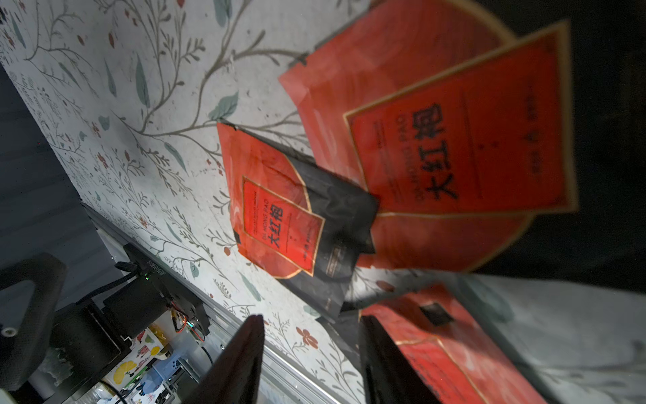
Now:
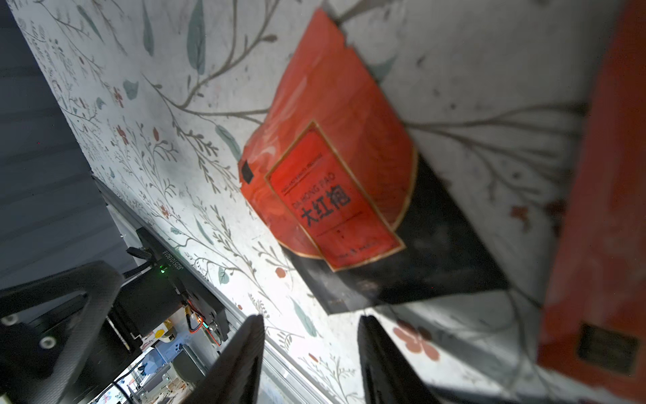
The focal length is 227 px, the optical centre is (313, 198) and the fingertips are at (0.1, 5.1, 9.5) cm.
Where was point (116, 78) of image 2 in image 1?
[93, 115]
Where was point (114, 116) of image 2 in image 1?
[94, 145]
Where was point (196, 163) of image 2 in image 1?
[158, 174]
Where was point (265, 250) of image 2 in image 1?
[214, 235]
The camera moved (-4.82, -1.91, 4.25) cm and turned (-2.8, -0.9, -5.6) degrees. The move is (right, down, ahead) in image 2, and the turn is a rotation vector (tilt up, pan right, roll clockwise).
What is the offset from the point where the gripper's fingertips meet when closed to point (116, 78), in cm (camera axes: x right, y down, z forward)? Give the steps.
Same point in image 1: (93, 115)
Lens distortion: small, but non-square pixels can throw off triangulation
Depth by eye ~ 16.9 cm
Right of the camera ~ -14.6 cm
Down from the camera ~ -8.3 cm
Offset = (right, down, depth) - fingertips = (-14.6, -8.3, 16.9) - (0.1, 5.1, 9.5) = (-14.7, -13.4, 7.4) cm
Is that point where the fingertips would close? no
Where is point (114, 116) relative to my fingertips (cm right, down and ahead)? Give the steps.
Same point in image 1: (94, 145)
Lens distortion: small
With the camera's turn undone = (94, 145) rotated by (2.8, 0.9, 5.6) degrees = (104, 113)
Parallax in x = 104 - 114 = -10 px
Pixels from centre = 104 - 313 = -209 px
Depth = (focal length * move right - pixels from centre * move ahead) / parallax = (227 * (-4.82) - (-209) * 4.25) / (-10) = (-1094.14 - (-888.25)) / (-10) = -205.89 / (-10) = 20.6 cm
Right of the camera ~ -18.1 cm
Down from the camera ~ -6.9 cm
Offset = (right, down, depth) - fingertips = (-18.1, -6.9, 20.6) - (0.1, 5.1, 9.5) = (-18.2, -12.0, 11.1) cm
Is that point where the fingertips would close? no
